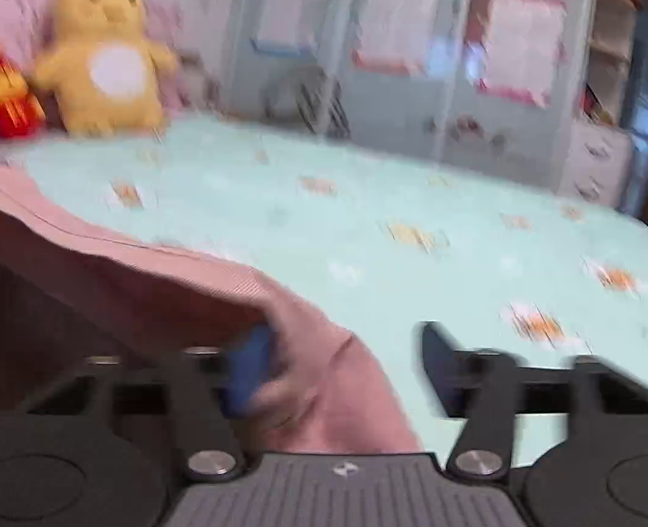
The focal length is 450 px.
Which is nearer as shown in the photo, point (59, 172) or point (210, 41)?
point (59, 172)

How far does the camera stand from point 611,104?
2289mm

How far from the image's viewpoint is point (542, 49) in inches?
79.83

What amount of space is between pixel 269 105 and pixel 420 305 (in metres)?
2.297

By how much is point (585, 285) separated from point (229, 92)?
2.470 m

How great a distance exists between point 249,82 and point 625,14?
2417mm

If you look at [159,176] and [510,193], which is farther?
[510,193]

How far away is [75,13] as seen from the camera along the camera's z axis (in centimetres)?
112.1

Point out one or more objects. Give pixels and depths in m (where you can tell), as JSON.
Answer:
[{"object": "pink garment", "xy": [134, 276]}, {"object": "yellow plush toy", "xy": [103, 63], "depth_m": 1.225}, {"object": "red toy", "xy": [9, 97], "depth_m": 1.000}]

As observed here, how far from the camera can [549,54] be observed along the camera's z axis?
2020 mm

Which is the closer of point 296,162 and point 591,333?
point 591,333

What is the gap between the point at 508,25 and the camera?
2.044 meters

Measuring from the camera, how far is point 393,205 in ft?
3.483

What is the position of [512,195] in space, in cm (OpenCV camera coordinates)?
(60.8, -21.5, 137.4)

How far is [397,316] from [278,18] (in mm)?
2413

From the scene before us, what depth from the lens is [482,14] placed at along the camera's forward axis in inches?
81.46

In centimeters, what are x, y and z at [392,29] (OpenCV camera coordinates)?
(37.3, -129.2, 226.4)

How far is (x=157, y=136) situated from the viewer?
140.7 centimetres
